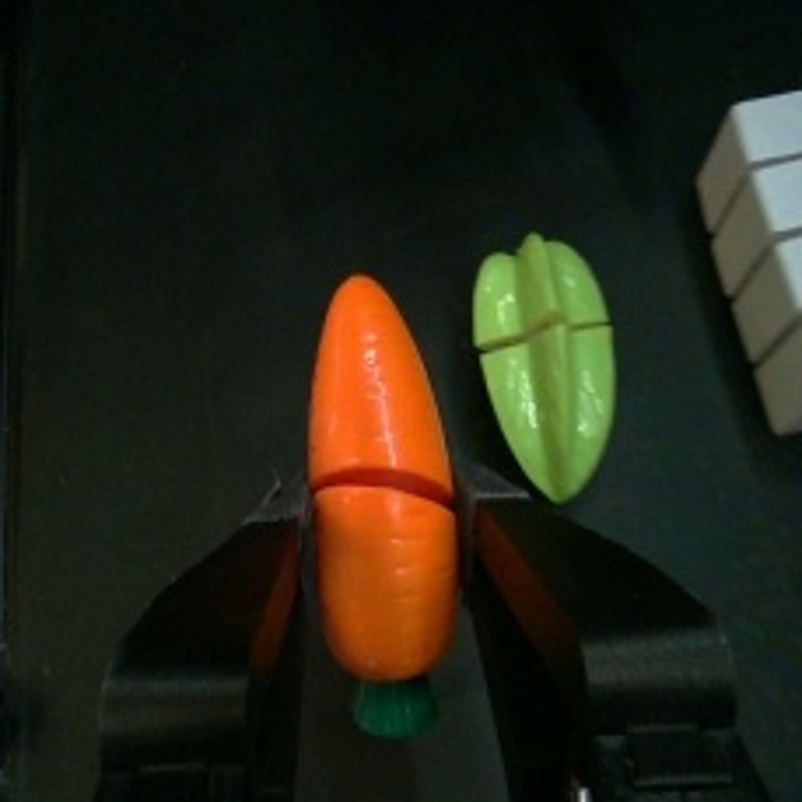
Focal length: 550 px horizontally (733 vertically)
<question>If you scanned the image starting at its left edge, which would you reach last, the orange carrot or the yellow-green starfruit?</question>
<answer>the yellow-green starfruit</answer>
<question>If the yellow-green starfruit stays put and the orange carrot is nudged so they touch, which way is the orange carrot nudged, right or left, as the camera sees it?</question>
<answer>right</answer>
